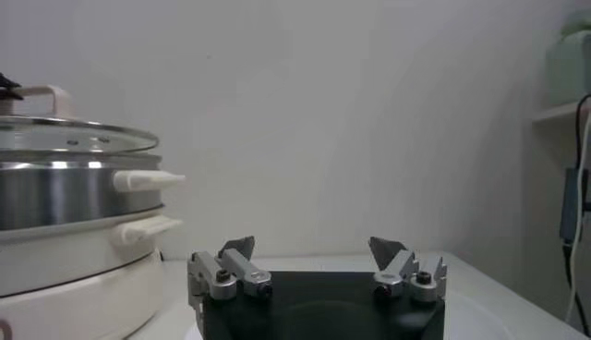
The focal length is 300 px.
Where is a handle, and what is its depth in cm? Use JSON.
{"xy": [132, 181], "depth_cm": 33.0}
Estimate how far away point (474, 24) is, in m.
0.690
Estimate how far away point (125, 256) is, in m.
0.345
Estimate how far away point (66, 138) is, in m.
0.299
